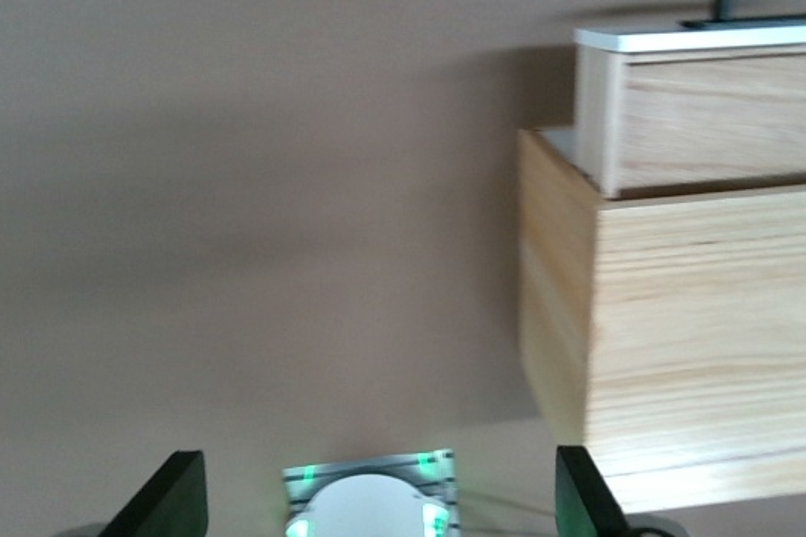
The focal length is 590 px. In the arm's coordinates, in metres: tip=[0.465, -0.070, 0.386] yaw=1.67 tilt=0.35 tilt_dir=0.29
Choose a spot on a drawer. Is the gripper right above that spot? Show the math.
Drawer: pixel (736, 109)
Where the gripper would land: (376, 118)
Gap right in the image ≈ 0.232 m
Gap up in the image ≈ 0.036 m
Image right, in the arm's axes = (cos(yaw), sin(yaw)) = (cos(1.67), sin(1.67)) = (-0.099, 0.995)
Image up, in the arm's axes = (-sin(yaw), cos(yaw)) = (-0.995, -0.099)
Move = gap right · image right + gap up · image up = 0.232 · (-0.099, 0.995) + 0.036 · (-0.995, -0.099) = (-0.059, 0.227) m
Goal = tip + move = (0.465, -0.070) + (-0.059, 0.227) = (0.406, 0.157) m
Distance to move = √((-0.059)² + 0.227²) = 0.235 m
Lined up (within 0.02 m)? 0.235 ≥ 0.02, so no
